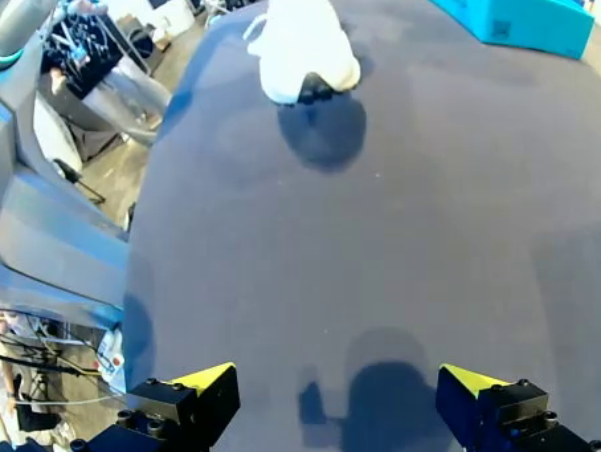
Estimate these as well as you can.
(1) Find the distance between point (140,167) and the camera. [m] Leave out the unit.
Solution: 1.810
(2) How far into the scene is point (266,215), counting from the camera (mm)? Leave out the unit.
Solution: 310
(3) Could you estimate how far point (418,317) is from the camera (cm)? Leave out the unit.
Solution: 21.8
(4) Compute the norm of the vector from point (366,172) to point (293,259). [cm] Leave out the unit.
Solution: 12.2
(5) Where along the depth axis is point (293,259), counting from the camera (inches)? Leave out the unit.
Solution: 10.9
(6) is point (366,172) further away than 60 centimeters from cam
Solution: no
